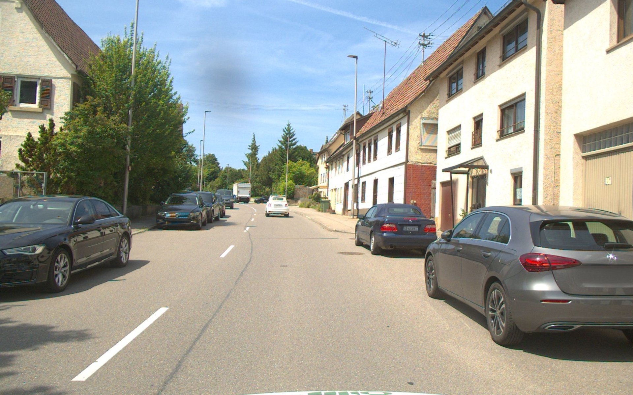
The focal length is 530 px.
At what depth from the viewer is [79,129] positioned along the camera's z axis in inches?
801

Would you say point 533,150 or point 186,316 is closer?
point 186,316

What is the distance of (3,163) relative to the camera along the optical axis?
830 inches

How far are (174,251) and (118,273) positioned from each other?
3931 mm

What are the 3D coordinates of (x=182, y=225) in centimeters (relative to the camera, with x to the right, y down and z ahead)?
(-576, 123, 2205)

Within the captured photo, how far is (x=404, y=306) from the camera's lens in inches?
293

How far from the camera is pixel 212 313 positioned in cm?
684

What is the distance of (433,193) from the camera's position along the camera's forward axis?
2457 cm

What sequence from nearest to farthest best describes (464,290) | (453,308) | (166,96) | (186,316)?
1. (186,316)
2. (453,308)
3. (464,290)
4. (166,96)

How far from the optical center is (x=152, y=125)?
23210 millimetres

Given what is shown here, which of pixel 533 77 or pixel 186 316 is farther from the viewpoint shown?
pixel 533 77

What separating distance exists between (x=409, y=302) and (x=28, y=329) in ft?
16.0

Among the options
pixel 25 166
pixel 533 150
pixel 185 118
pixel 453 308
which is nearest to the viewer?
pixel 453 308

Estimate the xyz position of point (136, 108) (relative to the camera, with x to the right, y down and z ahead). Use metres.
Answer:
(-8.85, -3.90, 25.44)

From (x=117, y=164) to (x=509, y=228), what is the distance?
18.8 metres

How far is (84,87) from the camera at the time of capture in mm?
23022

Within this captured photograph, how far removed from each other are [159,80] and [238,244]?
1243 cm

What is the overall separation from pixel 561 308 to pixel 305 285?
490 cm

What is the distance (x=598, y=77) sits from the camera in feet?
38.6

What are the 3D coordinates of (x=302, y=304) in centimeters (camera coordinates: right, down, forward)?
(-28, 150, 763)

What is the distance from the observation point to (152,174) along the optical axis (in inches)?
1150

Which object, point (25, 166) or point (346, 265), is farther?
point (25, 166)

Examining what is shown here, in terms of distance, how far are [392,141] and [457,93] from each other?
20.6ft
